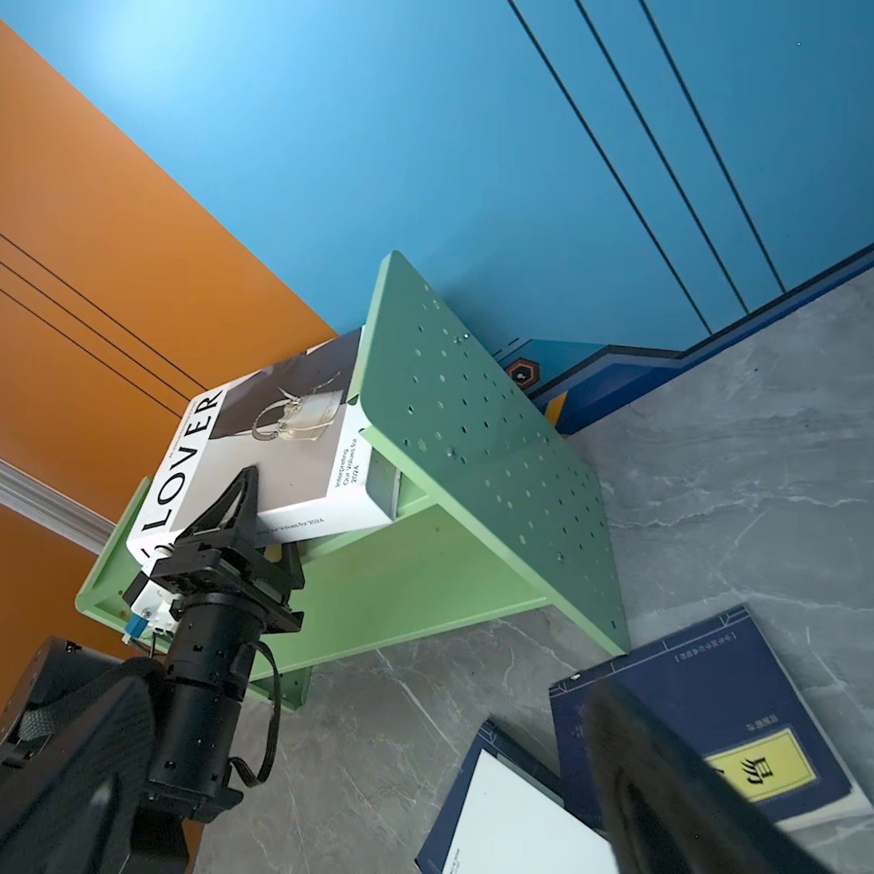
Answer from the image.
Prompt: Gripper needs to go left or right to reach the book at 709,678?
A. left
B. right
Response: B. right

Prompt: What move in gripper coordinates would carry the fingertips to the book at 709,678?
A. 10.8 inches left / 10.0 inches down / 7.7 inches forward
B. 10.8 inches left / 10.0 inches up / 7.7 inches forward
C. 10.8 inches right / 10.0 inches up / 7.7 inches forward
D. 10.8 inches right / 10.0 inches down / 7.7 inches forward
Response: D. 10.8 inches right / 10.0 inches down / 7.7 inches forward

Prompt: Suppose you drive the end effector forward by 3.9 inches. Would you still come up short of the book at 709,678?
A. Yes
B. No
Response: A. Yes

